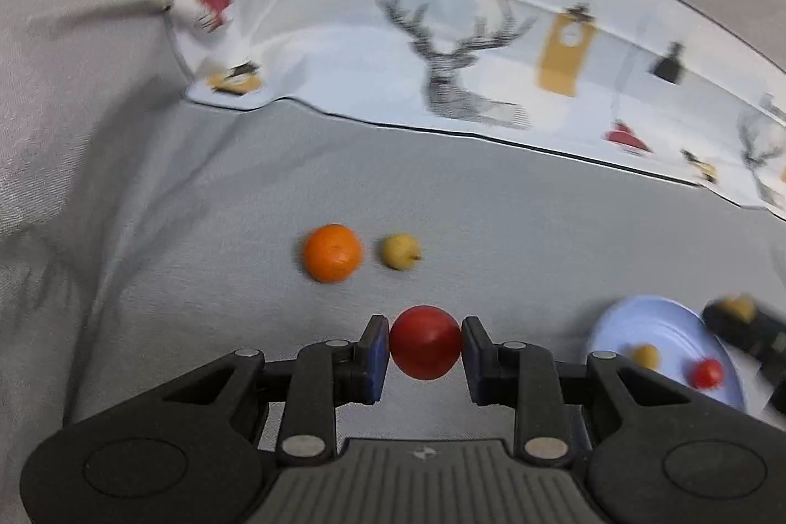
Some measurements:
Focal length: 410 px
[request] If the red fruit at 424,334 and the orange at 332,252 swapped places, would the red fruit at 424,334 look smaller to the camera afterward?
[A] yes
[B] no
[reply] [A] yes
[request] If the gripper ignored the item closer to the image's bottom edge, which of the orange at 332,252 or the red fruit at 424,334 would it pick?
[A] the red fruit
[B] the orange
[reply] [B] the orange
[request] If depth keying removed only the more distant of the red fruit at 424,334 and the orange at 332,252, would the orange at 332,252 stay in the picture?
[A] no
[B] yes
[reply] [A] no
